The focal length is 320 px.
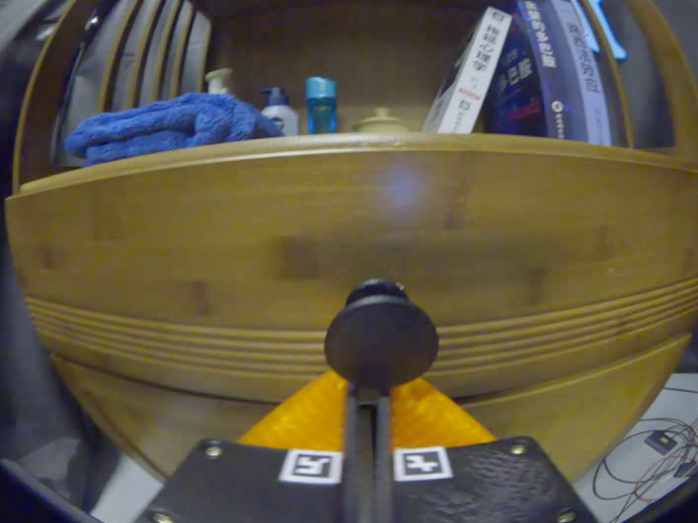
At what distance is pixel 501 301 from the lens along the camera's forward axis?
14.1 cm

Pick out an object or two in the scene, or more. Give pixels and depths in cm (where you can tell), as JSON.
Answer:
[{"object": "knob", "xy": [379, 340]}, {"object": "closed drawer", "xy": [225, 260], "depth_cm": 13.8}, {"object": "towel", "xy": [166, 124], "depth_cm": 18.6}]

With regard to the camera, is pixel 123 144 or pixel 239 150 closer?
pixel 239 150

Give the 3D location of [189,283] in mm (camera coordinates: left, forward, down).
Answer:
(78, 144, 13)

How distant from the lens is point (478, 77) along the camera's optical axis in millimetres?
278

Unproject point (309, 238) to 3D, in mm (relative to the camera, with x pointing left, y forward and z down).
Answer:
(17, 134, -11)

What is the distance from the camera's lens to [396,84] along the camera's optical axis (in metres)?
0.443

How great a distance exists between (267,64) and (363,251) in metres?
0.505

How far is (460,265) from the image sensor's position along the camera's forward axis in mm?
135

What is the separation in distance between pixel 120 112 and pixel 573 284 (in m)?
0.353

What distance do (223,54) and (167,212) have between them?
20.33 inches

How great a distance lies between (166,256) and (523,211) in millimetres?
168

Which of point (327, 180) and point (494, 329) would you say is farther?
point (494, 329)

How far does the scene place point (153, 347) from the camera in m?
0.162

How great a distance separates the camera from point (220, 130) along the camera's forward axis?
0.638ft

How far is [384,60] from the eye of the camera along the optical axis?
432 mm

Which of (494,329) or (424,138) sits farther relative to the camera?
(494,329)

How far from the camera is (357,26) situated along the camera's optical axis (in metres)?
0.413
